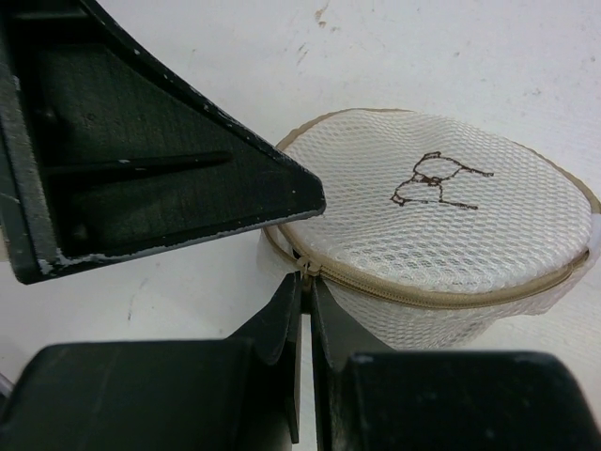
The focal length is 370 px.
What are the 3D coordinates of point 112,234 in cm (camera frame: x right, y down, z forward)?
(-5.3, 0.1, 9.9)

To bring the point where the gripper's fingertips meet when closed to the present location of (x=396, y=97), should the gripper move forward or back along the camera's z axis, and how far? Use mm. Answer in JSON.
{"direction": "forward", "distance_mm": 179}

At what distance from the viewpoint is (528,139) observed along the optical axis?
29.3 cm

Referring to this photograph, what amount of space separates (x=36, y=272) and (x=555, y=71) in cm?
36.9

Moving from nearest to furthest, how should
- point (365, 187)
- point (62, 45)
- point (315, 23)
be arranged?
point (62, 45) → point (365, 187) → point (315, 23)

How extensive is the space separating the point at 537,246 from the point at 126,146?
0.148m

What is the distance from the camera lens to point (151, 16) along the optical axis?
0.424 metres

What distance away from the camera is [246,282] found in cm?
32.6

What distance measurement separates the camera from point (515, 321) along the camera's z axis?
26.8cm

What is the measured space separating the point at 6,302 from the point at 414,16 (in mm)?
505

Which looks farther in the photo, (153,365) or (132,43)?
(132,43)

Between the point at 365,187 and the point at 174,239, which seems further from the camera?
the point at 365,187

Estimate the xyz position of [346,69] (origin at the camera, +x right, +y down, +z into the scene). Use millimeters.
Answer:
(36, -153, 347)

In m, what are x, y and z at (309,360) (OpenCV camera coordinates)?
(0.001, 0.104, 0.298)

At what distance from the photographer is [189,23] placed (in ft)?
1.336

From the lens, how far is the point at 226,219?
11.3 centimetres

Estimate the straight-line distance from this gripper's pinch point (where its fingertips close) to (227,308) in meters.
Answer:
0.196

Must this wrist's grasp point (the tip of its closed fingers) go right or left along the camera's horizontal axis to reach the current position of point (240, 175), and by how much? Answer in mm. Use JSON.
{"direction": "left", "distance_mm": 19}

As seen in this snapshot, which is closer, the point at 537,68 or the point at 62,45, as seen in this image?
the point at 62,45

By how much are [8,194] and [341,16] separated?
0.360 m

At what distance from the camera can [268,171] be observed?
119mm

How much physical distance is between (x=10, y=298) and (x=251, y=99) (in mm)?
329

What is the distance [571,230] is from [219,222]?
0.141 meters

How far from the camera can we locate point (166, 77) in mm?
101

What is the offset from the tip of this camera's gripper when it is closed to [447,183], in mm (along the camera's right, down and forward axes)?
(62, -39, 10)

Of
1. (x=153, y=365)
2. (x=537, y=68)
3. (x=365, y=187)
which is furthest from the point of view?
(x=537, y=68)

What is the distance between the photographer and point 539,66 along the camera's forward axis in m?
0.303
